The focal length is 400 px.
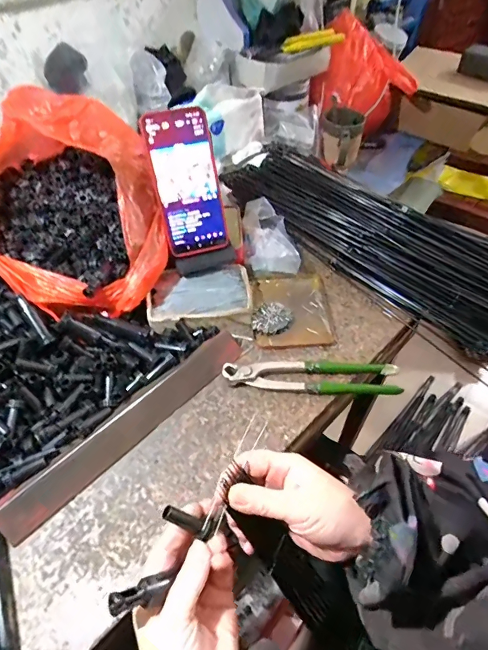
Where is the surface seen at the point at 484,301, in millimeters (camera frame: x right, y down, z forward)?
(290, -29, 477)

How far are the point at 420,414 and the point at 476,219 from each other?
2.288ft

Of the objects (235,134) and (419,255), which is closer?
(419,255)

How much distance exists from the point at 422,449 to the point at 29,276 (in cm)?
118.1

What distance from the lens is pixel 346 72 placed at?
852 mm

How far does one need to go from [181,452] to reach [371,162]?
84.6cm

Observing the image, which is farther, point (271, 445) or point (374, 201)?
point (374, 201)

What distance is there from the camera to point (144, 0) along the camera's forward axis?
70.4cm

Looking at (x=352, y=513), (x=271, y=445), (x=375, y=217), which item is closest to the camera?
(x=352, y=513)

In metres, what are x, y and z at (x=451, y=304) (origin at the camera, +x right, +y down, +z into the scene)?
(0.256, -0.026, 0.489)

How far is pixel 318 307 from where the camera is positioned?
1.739ft

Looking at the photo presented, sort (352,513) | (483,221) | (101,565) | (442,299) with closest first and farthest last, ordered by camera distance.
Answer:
(352,513), (101,565), (442,299), (483,221)

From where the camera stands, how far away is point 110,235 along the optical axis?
479 mm

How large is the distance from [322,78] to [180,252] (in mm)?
536

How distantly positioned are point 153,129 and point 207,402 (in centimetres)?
31.6

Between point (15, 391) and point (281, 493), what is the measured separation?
0.289 m

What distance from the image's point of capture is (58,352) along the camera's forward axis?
17.18 inches

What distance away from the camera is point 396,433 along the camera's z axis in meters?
1.220

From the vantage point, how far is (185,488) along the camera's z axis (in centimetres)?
38.0

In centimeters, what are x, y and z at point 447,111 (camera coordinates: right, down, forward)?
(44.3, -46.4, 85.9)

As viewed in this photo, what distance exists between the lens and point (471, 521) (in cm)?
29.0

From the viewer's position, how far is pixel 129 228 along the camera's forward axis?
17.97 inches

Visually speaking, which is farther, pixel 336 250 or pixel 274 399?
pixel 336 250
